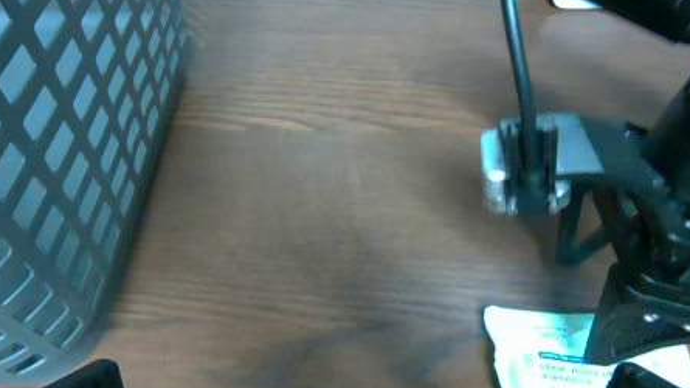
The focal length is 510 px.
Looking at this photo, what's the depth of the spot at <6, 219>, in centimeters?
Somewhere near 21.6 cm.

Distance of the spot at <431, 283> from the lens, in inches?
Approximately 14.3 in.

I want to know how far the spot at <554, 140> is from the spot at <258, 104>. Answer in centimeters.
Just about 30.3 cm.

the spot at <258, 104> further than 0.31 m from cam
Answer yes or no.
yes

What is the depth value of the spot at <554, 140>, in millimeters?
235 mm or so.

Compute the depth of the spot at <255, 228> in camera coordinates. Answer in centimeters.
The camera is 39.1 cm from the spot at <255, 228>.

